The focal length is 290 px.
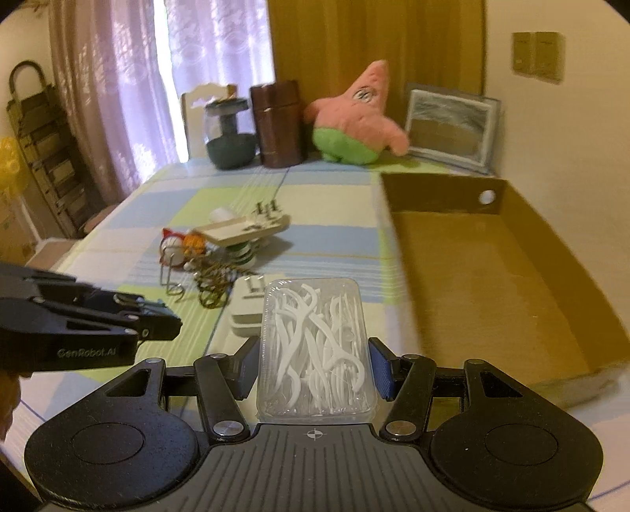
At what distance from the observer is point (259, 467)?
4.5cm

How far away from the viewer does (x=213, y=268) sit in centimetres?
33.4

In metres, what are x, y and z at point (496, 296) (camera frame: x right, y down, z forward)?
(0.207, 0.027, 0.287)

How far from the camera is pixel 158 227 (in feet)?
1.543

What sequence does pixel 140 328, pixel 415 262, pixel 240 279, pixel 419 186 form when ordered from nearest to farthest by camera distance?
pixel 140 328
pixel 240 279
pixel 415 262
pixel 419 186

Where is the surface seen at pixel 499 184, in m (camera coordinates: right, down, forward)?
(0.296, -0.141, 0.383)

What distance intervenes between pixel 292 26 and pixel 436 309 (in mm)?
657

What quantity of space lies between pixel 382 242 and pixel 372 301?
11.0 cm

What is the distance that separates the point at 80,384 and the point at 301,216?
1.274ft

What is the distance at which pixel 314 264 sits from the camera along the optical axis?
36.1cm

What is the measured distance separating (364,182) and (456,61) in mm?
404

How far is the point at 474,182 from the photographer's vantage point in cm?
39.2

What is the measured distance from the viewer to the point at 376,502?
37 mm

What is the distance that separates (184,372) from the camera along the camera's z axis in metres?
0.085

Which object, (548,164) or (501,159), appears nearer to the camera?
(548,164)

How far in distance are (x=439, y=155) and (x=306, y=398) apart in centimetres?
62.5

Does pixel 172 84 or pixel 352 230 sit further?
pixel 172 84

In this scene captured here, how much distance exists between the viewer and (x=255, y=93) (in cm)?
53.7

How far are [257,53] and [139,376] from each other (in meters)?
1.666

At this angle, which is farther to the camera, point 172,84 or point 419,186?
point 172,84

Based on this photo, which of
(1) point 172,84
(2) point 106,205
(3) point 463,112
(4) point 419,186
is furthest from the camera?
(2) point 106,205

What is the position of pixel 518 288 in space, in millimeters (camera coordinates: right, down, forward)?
(247, 18, 292)

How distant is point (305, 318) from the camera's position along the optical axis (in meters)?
0.140
